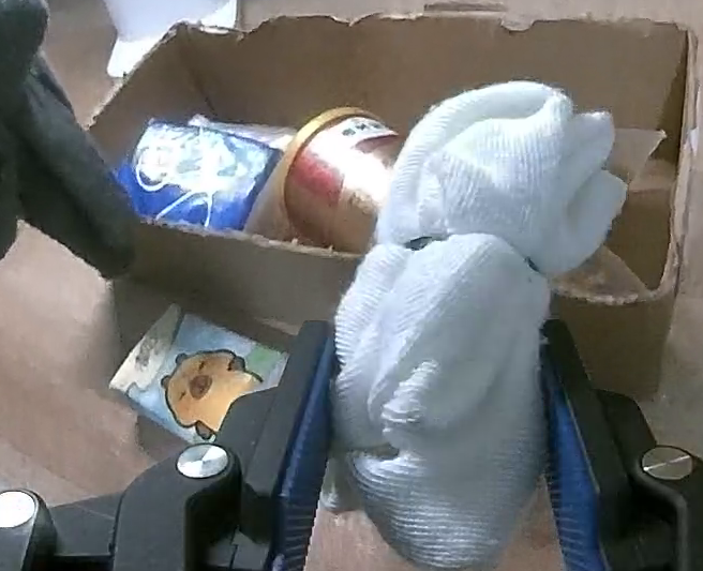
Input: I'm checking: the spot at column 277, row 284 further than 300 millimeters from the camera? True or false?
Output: False
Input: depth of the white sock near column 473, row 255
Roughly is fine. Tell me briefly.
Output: Roughly 104 millimeters.
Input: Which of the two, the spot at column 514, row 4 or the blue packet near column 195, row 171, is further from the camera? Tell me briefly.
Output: That's the spot at column 514, row 4.
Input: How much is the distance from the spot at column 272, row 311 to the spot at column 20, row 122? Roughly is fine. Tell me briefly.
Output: approx 125 millimeters
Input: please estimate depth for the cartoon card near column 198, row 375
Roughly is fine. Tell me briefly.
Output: Approximately 236 millimeters.
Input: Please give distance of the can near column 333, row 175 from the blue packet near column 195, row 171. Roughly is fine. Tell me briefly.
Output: Roughly 67 millimeters in a straight line.
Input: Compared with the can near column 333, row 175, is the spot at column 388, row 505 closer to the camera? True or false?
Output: True
